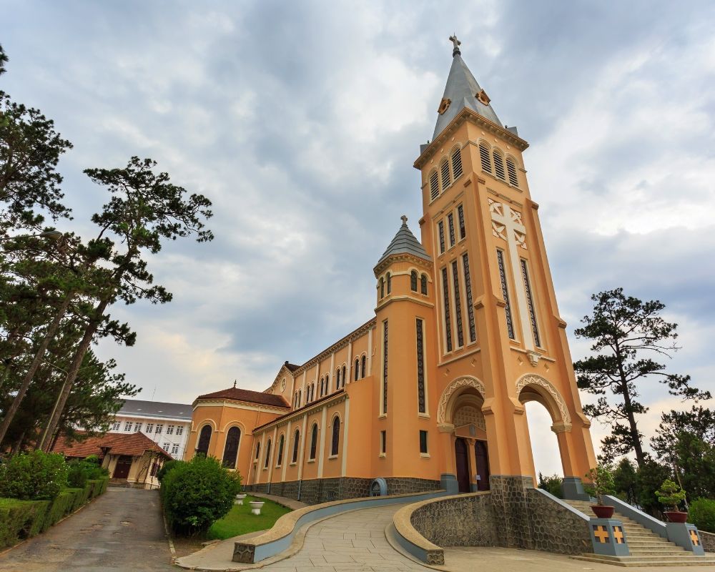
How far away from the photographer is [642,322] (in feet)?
78.6

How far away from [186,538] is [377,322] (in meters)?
14.5

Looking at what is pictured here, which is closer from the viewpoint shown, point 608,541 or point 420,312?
point 608,541

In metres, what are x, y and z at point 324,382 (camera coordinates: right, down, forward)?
(-2.64, 7.70, 32.06)

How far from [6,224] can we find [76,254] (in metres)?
2.28

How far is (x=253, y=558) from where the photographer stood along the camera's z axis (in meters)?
7.71

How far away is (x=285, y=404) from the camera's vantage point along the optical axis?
123 feet

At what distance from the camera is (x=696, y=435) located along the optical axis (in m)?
26.4

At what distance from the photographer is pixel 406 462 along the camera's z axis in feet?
61.6

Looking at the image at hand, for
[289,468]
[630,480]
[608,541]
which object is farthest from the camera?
[630,480]

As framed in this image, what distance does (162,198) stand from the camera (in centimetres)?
1762

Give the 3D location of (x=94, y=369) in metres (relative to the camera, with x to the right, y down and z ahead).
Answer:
(-15.05, 4.77, 23.11)

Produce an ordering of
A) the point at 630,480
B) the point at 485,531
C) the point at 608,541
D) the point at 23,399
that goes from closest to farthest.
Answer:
the point at 608,541, the point at 485,531, the point at 23,399, the point at 630,480

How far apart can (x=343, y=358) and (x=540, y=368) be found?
14273mm

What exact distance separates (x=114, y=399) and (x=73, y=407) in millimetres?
2012

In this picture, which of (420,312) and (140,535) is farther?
(420,312)

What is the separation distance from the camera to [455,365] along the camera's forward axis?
20.4 m

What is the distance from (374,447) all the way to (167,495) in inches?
436

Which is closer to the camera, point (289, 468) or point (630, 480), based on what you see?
point (289, 468)

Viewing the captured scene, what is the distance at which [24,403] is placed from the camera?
21.0 meters

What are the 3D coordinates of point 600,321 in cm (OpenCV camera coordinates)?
(1484, 216, 2466)

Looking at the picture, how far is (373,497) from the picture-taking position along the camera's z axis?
1639cm

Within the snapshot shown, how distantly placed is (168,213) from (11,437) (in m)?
15.6
